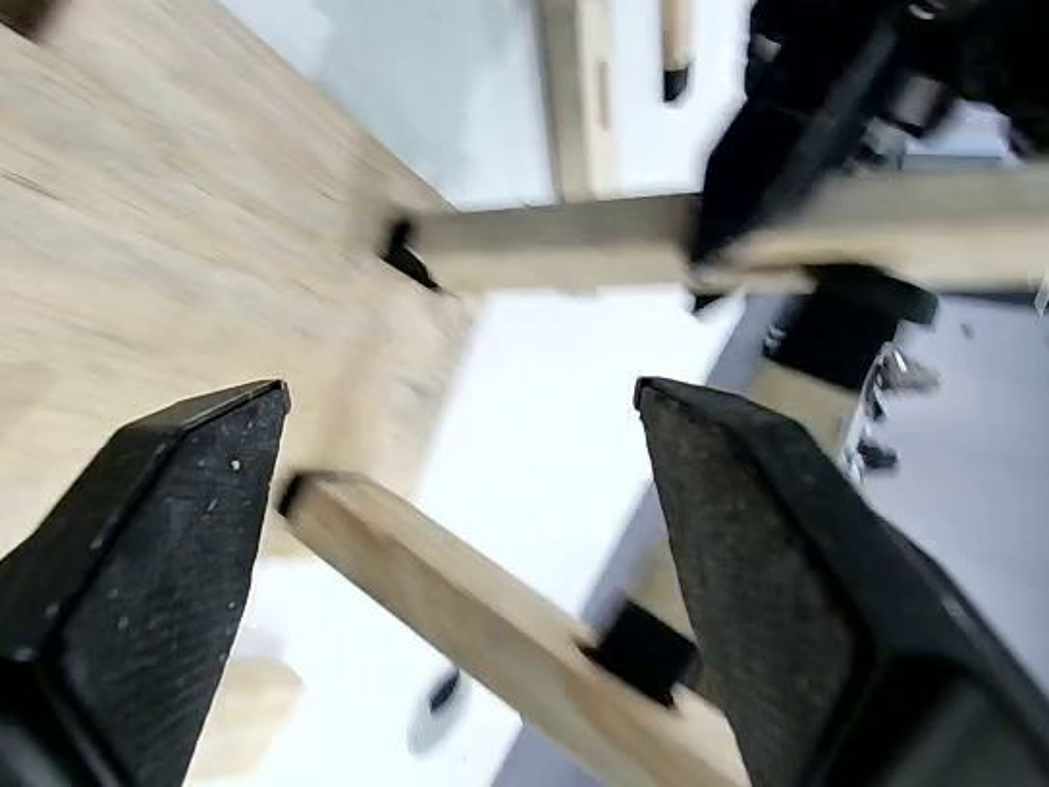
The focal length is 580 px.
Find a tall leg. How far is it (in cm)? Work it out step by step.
Position in the image: (473, 602)
Edges: (481, 683), (540, 595)
Apparent span = sqrt((540 - 481)^2 + (683 - 595)^2) = 106 px
Physical span: about 3.0 cm
Depth = focal length * physical span / apparent span = 580 * 3.0 / 106 = 16.4 cm
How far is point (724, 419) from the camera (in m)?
0.074
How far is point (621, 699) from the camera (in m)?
0.153
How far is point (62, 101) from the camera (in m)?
0.121
